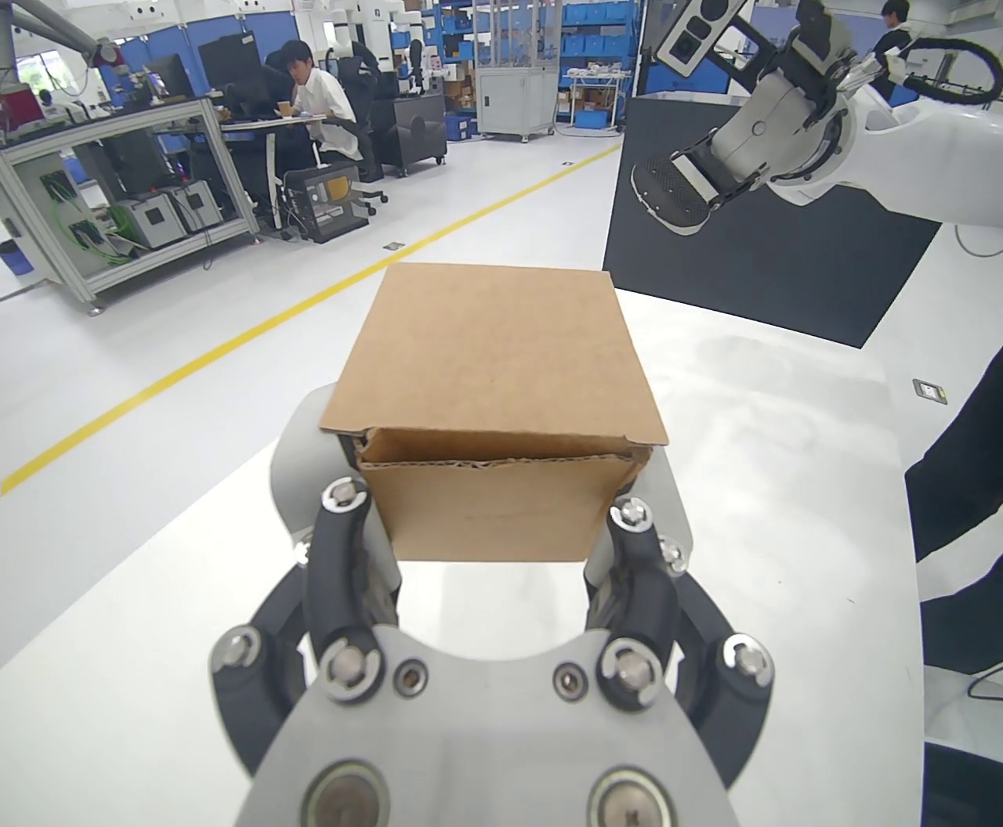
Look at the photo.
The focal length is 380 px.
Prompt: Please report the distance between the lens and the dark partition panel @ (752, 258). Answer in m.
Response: Roughly 0.939 metres.

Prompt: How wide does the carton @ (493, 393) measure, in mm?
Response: About 85 millimetres across.

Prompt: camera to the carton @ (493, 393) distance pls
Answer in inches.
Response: Depth: 3.9 inches.

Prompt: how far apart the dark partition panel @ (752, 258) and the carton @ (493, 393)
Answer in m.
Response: approx 1.157 metres

